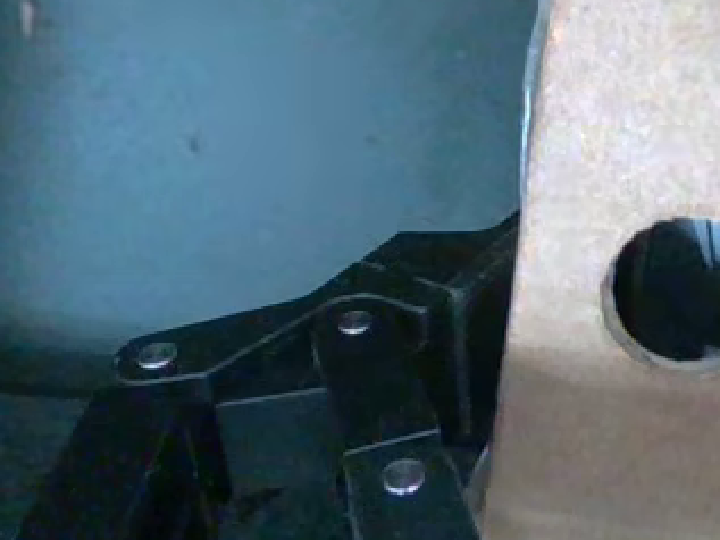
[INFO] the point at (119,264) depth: 31.0 cm
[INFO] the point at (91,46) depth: 29.1 cm
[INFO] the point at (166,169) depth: 29.9 cm
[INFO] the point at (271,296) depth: 30.6 cm
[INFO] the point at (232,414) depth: 11.4 cm
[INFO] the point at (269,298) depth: 30.6 cm
